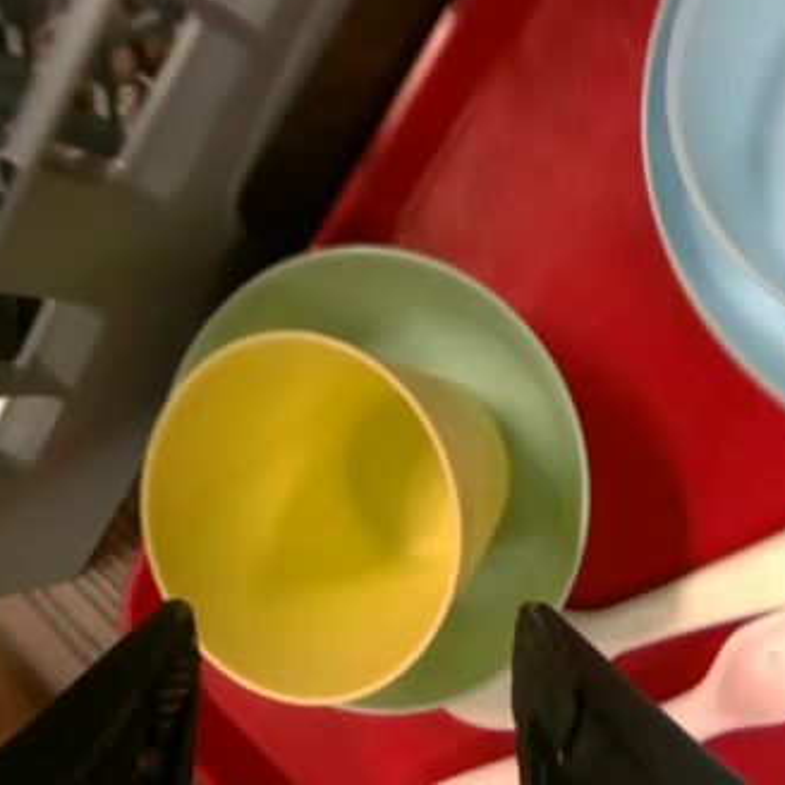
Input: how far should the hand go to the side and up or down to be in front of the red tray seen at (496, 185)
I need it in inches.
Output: Right 1.6 in, then up 0.8 in
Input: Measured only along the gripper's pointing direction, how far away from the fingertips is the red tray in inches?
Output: Approximately 6.3 in
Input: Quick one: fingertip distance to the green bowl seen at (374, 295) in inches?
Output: Approximately 5.2 in
